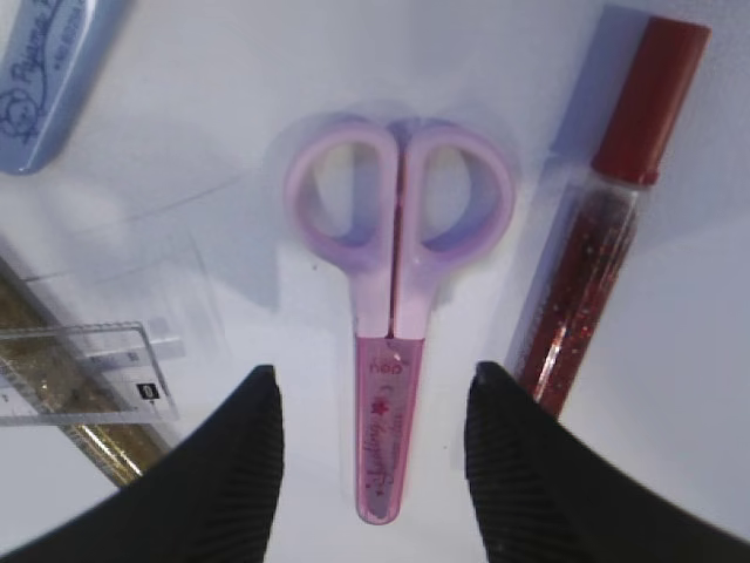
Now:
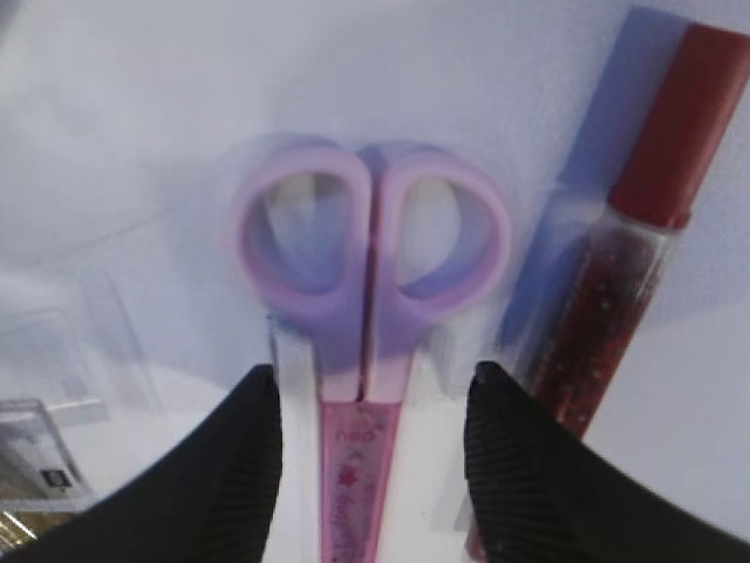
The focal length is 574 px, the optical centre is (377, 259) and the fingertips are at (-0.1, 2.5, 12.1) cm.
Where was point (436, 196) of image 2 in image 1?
[451, 163]
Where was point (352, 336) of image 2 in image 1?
[383, 282]
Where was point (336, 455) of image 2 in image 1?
[370, 386]
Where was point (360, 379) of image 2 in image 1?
[389, 319]
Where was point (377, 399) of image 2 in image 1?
[404, 336]
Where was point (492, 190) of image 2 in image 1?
[497, 158]
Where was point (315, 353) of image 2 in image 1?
[352, 297]
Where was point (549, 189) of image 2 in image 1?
[543, 157]
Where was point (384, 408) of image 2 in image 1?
[410, 345]
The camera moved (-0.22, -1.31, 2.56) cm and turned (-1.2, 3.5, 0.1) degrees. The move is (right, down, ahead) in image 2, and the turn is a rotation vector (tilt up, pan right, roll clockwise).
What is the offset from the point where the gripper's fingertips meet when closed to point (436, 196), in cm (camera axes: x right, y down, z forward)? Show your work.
Same point in image 1: (451, 163)
Lens distortion: small
With the camera's turn undone = (451, 163) rotated by (1.2, -3.5, -0.1) degrees = (416, 151)
Parallax in y = 151 − 196 = -45 px
Pixels from centre = 151 − 259 = -108 px
Depth = (focal length × move down − pixels from centre × move ahead) / parallax = (574 × (-1.31) − (-108) × 2.56) / (-45) = (-751.94 − (-276.48)) / (-45) = -475.46 / (-45) = 10.6 cm
Right of the camera = (x − centre x) × depth / focal length = (436 − 377) × 10.6 / 574 = 1.1 cm
Down from the camera = (y − centre y) × depth / focal length = (196 − 259) × 10.6 / 574 = -1.2 cm
Offset = (right, down, depth) − fingertips = (1.1, -1.2, 10.6) − (-0.1, 2.5, 12.1) = (1.2, -3.7, -1.5) cm
Would closing now pinch that exact spot? no
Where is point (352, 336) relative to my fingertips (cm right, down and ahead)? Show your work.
Same point in image 1: (383, 282)
Lens distortion: small
With the camera's turn undone = (383, 282) rotated by (1.2, -3.5, -0.1) degrees = (348, 270)
Parallax in y = 270 − 336 = -66 px
Pixels from centre = 270 − 259 = 11 px
Depth = (focal length × move down − pixels from centre × move ahead) / parallax = (574 × (-1.31) − 11 × 2.56) / (-66) = (-751.94 − 28.16) / (-66) = -780.1 / (-66) = 11.8 cm
Right of the camera = (x − centre x) × depth / focal length = (352 − 377) × 11.8 / 574 = -0.5 cm
Down from the camera = (y − centre y) × depth / focal length = (336 − 259) × 11.8 / 574 = 1.6 cm
Offset = (right, down, depth) − fingertips = (-0.5, 1.6, 11.8) − (-0.1, 2.5, 12.1) = (-0.4, -0.9, -0.3) cm
Would closing now pinch that exact spot? yes
